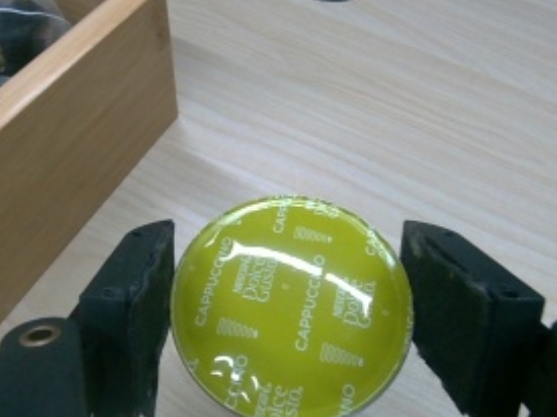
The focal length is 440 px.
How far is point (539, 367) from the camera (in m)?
0.07
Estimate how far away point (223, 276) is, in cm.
8.2
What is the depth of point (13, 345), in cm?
6.1
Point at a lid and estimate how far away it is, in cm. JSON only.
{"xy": [292, 310], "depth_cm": 7.9}
